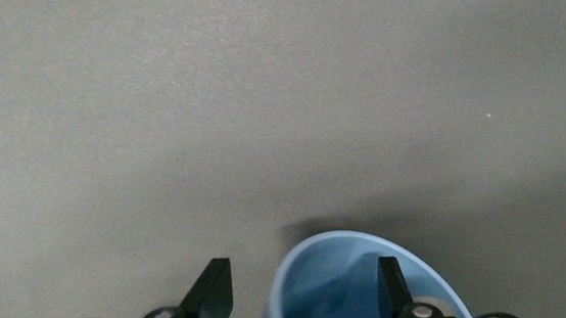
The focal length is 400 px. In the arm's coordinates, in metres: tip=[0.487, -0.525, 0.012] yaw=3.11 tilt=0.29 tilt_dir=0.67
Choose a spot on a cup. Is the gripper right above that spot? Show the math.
Cup: pixel (337, 313)
Going straight down, the gripper lands at: (305, 293)
Gap right in the image ≈ 0.011 m
Gap up in the image ≈ -0.015 m
Image right, in the arm's axes = (cos(yaw), sin(yaw)) = (cos(3.11), sin(3.11)) = (-1.000, 0.032)
Image up, in the arm's axes = (-sin(yaw), cos(yaw)) = (-0.032, -1.000)
Move = gap right · image right + gap up · image up = 0.011 · (-1.000, 0.032) + (-0.015) · (-0.032, -1.000) = (-0.011, 0.015) m
Target = tip + move = (0.487, -0.525) + (-0.011, 0.015) = (0.476, -0.510) m
Distance to move = √((-0.011)² + 0.015²) = 0.019 m
Lined up (within 0.02 m)? 0.019 < 0.02, so yes
